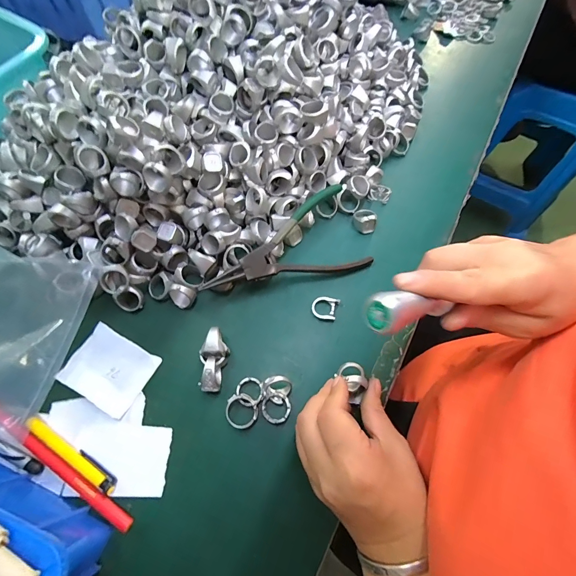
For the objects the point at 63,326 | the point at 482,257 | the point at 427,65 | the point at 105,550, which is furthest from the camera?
the point at 427,65

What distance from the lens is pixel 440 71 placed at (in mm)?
445

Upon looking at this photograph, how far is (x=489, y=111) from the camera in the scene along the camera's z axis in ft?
1.373

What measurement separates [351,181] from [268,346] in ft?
0.641

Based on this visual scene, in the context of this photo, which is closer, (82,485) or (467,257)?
(467,257)

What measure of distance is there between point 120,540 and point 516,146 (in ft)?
4.892

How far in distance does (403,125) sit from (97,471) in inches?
18.32

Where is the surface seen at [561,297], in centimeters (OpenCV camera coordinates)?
(15.8, 0.5, 18.2)

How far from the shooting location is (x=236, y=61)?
31.6 cm

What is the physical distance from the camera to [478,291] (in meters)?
0.178

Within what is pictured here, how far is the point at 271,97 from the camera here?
326 mm

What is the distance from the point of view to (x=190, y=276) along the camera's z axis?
31.4cm

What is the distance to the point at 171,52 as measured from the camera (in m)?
0.304

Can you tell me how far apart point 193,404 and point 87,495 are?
0.095m

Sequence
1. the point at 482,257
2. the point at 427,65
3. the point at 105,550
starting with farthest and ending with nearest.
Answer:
1. the point at 427,65
2. the point at 105,550
3. the point at 482,257

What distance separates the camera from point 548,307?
0.186 meters

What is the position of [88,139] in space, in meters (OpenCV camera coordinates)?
(-0.178, -0.132, 0.280)

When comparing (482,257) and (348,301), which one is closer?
(482,257)

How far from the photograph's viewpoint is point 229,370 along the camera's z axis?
0.915 feet

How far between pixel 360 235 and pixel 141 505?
31.1 cm

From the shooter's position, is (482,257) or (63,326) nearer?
(482,257)

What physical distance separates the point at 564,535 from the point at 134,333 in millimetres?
312

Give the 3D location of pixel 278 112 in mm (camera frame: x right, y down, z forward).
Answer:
(-9, -174, 312)
